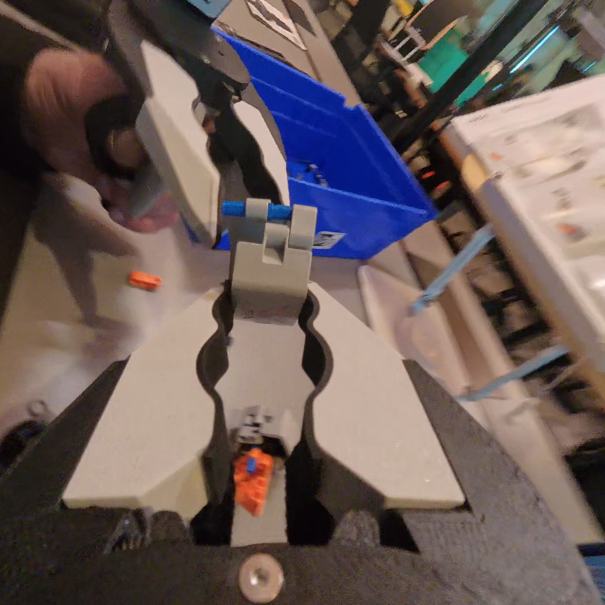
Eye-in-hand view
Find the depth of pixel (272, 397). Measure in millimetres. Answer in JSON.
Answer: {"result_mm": 296}
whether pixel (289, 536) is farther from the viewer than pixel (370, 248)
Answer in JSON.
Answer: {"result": false}
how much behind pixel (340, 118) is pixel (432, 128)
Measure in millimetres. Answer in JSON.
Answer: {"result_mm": 1839}
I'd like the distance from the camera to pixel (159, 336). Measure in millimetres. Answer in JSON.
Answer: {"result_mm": 97}
